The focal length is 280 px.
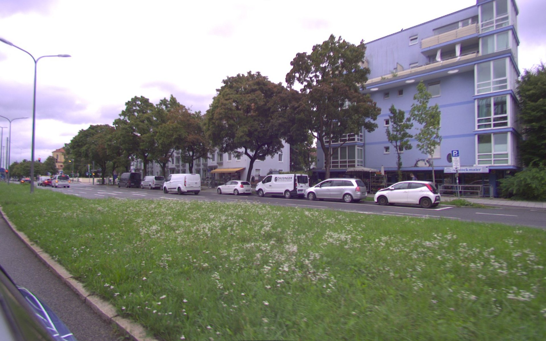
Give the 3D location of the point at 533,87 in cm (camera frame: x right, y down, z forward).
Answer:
(1950, -584, 2087)

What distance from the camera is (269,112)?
2697cm

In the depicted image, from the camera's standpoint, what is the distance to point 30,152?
19.7m

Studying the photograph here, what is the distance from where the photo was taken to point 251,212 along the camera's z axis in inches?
376

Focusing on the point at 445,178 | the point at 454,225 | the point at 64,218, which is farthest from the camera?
the point at 445,178

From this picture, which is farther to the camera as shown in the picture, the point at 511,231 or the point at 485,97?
the point at 485,97

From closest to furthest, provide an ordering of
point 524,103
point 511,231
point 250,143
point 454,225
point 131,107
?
point 511,231, point 454,225, point 524,103, point 250,143, point 131,107

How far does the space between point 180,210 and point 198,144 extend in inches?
1172

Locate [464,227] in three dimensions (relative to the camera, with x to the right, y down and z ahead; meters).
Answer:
(4.54, 1.31, 6.57)

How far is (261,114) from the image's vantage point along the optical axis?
27.5 meters

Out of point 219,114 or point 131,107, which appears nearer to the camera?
point 219,114

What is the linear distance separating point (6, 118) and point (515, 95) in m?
60.4

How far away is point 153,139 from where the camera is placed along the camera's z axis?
41306 millimetres

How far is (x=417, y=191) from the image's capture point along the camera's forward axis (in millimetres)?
15596

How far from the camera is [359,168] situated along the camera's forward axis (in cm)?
2743

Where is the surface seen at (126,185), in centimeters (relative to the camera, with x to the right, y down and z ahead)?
(-2387, 256, 4746)

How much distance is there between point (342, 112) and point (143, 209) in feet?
64.0

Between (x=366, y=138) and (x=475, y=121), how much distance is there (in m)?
9.62

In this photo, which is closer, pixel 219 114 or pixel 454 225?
pixel 454 225

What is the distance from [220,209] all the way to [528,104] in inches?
981

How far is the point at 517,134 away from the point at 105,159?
6343 centimetres

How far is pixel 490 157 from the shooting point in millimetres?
21870

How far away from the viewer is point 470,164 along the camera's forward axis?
23.9m
